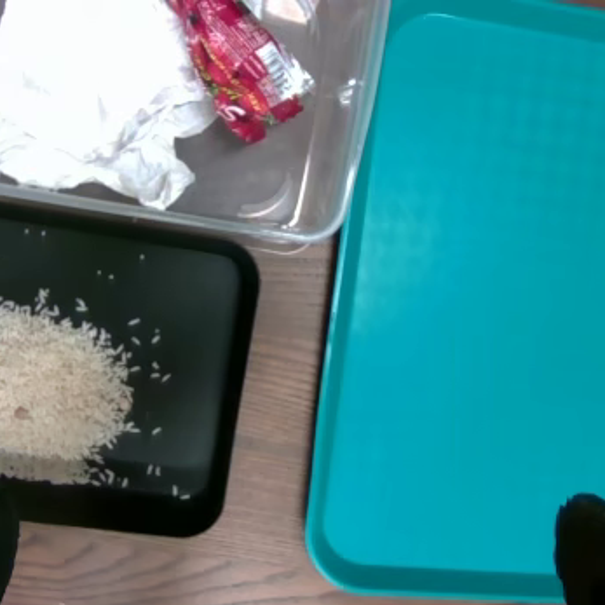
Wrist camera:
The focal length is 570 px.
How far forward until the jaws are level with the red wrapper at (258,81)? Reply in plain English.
The approach depth from the fingertips to the red wrapper at (258,81) is about 29.8 cm.

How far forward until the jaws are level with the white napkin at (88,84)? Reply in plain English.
The approach depth from the fingertips to the white napkin at (88,84) is about 28.6 cm.

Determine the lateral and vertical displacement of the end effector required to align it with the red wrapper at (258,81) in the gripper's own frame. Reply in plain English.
Aligning the claw with the red wrapper at (258,81) in the gripper's own frame takes 1.9 cm left and 4.9 cm up.

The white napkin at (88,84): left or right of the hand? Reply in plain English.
The white napkin at (88,84) lies to the gripper's left.

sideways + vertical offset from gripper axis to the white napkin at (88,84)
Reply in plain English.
In the end effector's frame, pointing the fingers straight at the white napkin at (88,84) calls for a shift of 11.9 cm left and 4.8 cm up.

